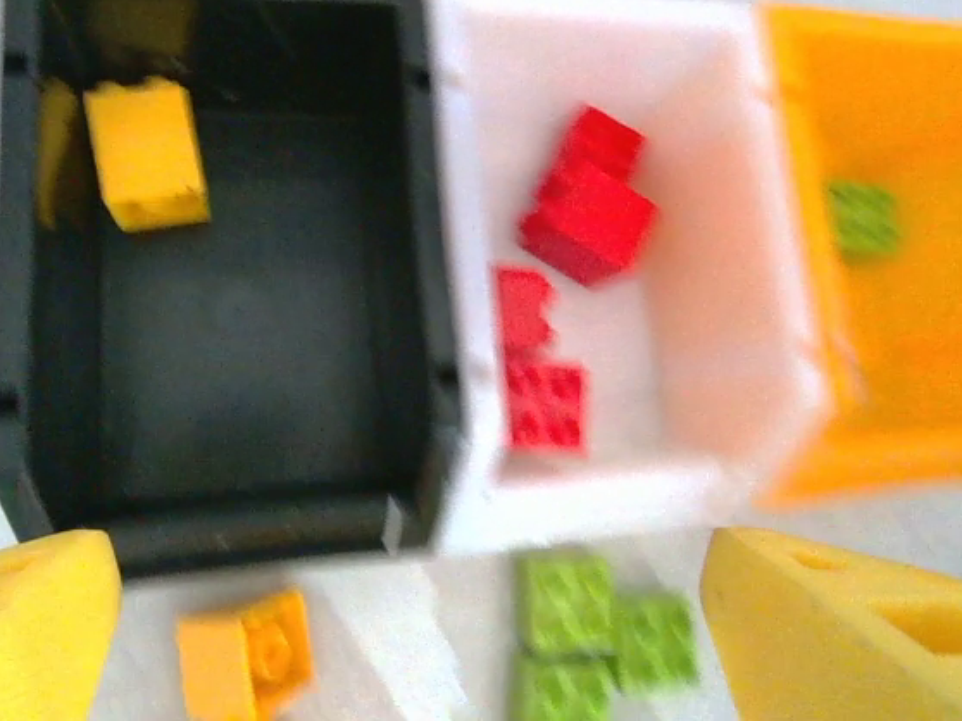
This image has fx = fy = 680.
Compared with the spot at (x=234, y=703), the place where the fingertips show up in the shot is higher.
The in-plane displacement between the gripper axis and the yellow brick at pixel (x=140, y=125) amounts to 3.5 in to the left and 1.1 in up.
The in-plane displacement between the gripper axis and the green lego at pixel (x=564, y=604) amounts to 2.3 in to the right and 5.2 in down.
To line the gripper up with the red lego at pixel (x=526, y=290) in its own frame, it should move 1.7 in to the right and 1.2 in down.
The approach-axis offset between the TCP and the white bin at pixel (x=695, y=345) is 6.4 in.
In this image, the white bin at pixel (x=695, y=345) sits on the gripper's right.
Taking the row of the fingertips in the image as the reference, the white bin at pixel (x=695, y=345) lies above it.
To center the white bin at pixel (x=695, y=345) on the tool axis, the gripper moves 4.5 in to the right and 2.2 in down.
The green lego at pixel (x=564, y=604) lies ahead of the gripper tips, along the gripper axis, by 4.1 in.
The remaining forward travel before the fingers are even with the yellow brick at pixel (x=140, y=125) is 6.4 in.
